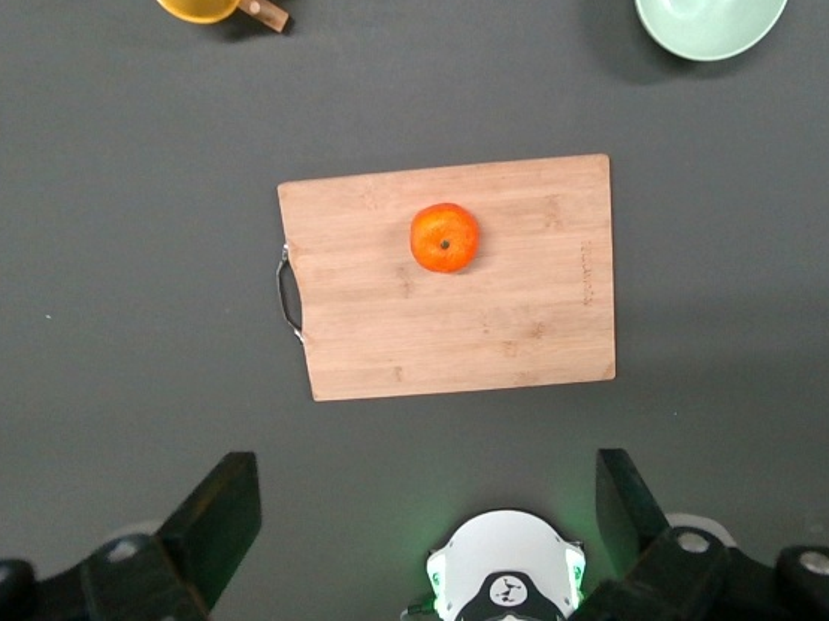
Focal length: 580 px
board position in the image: (445, 324)
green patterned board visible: no
